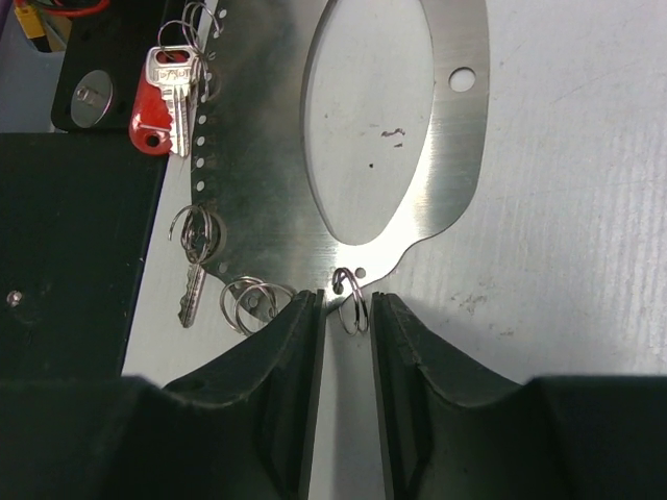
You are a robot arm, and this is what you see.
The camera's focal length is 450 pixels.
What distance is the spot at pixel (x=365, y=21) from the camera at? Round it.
About 0.17 m.
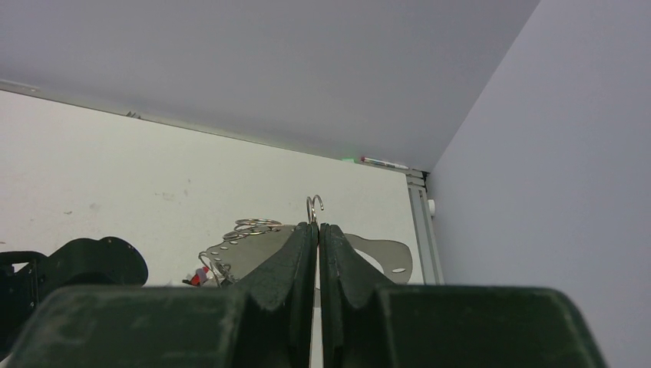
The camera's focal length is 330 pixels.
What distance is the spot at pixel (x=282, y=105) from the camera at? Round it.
About 0.78 m.
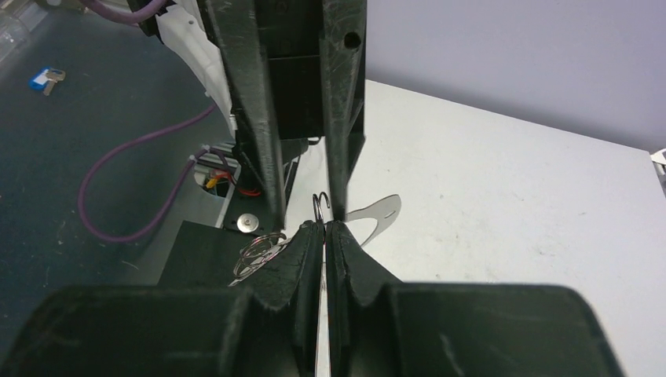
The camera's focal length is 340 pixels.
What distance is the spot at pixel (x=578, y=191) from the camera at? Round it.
About 0.63 m.
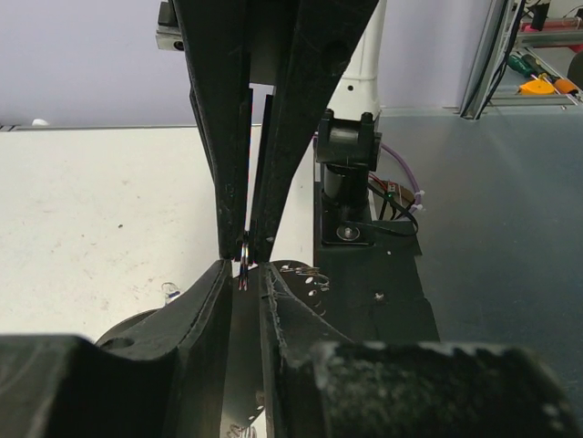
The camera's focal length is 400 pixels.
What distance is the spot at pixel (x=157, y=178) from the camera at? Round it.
About 0.66 m.
